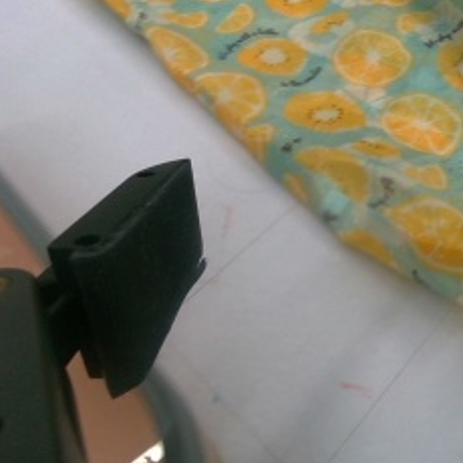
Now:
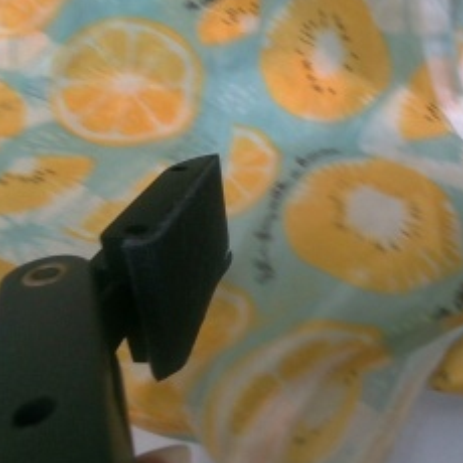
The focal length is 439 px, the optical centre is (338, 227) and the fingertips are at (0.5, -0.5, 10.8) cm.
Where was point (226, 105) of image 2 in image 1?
out of view
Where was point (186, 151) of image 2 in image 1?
[446, 164]
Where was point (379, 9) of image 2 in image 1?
out of view
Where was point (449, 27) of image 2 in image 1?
out of view
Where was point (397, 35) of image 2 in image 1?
out of view
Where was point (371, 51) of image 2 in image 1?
out of view
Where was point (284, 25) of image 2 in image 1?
out of view
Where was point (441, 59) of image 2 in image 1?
out of view
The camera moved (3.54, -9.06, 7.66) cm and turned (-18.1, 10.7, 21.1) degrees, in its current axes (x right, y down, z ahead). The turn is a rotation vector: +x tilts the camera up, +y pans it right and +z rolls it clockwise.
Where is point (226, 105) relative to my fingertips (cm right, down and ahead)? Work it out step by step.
Match in image 1: out of view, so can't triangulate
Depth by eye ~ 14.3 cm
Right of the camera = (x - centre x) * depth / focal length = (226 - 338) * 14.3 / 439 = -3.6 cm
Down from the camera = (y - centre y) * depth / focal length = (105 - 227) * 14.3 / 439 = -4.0 cm
Offset = (right, down, depth) - fingertips = (-3.6, -4.0, 14.3) - (0.5, -0.5, 10.8) = (-4.1, -3.5, 3.5) cm
Between the fingers? no
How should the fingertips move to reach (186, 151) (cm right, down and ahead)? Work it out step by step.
Match in image 1: (446, 164)
Lens distortion: small
Without the rotation = (446, 164) rotated by (18.1, -10.7, -21.1) degrees = (311, -7)
Disparity in y = -7 - 151 = -158 px
Pixels from centre = -7 - 227 = -234 px
Depth = (focal length * move down - pixels from centre * move ahead) / disparity = (439 * (-9.06) - (-234) * 7.66) / (-158) = (-3977.34 - (-1792.44)) / (-158) = -2184.9 / (-158) = 13.8 cm
Right of the camera = (x - centre x) * depth / focal length = (186 - 338) * 13.8 / 439 = -4.8 cm
Down from the camera = (y - centre y) * depth / focal length = (151 - 227) * 13.8 / 439 = -2.4 cm
Offset = (right, down, depth) - fingertips = (-4.8, -2.4, 13.8) - (0.5, -0.5, 10.8) = (-5.3, -1.9, 3.0) cm
Between the fingers? no
